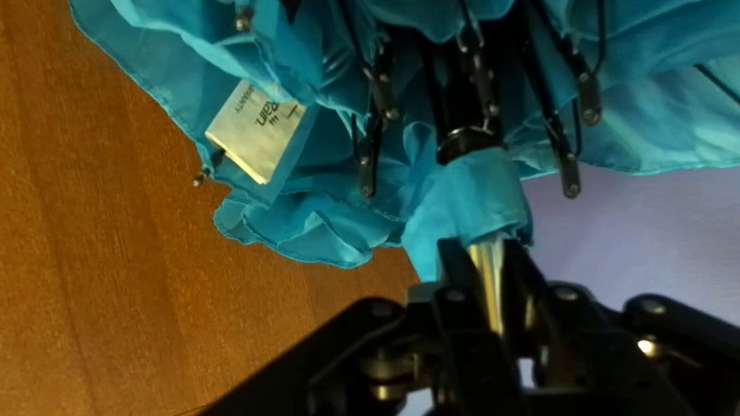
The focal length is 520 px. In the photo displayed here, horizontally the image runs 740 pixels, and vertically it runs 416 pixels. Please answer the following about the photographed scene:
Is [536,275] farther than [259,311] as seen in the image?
No

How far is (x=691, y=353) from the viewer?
10.5 centimetres

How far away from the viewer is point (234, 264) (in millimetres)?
371

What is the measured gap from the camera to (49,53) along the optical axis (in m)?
0.336

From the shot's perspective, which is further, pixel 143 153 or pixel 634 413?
pixel 143 153

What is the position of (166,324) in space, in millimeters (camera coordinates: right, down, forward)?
(-137, 78, 352)

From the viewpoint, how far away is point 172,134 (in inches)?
14.25

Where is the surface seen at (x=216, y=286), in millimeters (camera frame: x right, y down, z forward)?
(-108, 55, 365)

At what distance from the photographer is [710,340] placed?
104 mm

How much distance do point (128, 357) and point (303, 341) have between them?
0.927 ft

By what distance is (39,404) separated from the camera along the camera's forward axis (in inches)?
12.69

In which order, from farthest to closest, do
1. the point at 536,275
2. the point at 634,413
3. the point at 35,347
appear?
the point at 35,347 → the point at 536,275 → the point at 634,413

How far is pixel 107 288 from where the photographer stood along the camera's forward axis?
1.115 feet

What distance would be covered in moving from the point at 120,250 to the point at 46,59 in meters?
0.129

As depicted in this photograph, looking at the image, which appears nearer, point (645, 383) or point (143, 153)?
point (645, 383)

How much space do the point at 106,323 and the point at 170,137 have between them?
0.425ft

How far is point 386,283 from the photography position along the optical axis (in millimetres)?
414

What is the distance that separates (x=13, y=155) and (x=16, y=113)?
0.026 m

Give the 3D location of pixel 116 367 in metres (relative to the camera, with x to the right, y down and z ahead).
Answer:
(-0.164, 0.103, 0.339)

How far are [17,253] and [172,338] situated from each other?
0.347ft

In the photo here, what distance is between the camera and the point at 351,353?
0.104 meters

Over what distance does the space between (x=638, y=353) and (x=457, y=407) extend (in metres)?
0.039

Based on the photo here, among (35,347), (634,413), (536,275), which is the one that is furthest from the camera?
(35,347)
